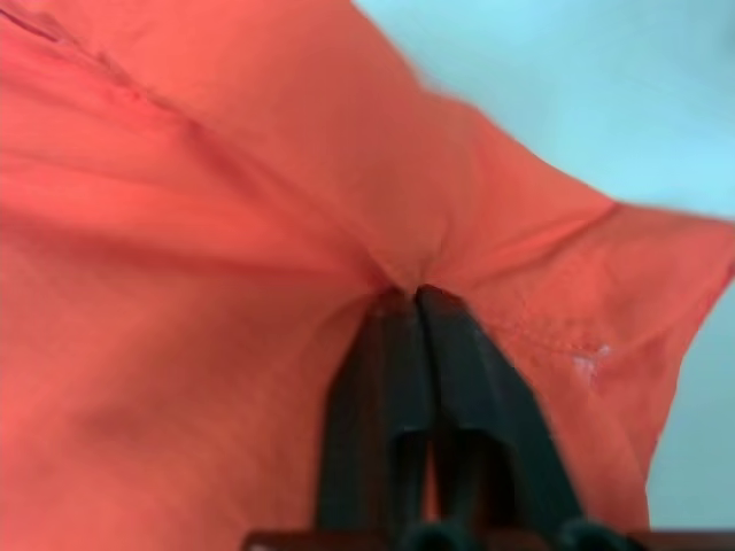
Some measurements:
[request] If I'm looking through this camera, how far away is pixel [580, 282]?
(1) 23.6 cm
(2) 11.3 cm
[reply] (2) 11.3 cm
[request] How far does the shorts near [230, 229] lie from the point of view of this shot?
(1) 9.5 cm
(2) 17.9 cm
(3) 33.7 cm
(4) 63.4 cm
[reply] (1) 9.5 cm
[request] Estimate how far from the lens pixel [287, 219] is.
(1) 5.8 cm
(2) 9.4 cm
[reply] (2) 9.4 cm
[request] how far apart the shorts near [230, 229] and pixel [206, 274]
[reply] 1.1 cm
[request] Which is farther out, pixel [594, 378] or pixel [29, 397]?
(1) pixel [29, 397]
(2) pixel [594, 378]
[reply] (2) pixel [594, 378]
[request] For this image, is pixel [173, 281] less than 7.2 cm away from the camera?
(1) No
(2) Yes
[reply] (1) No
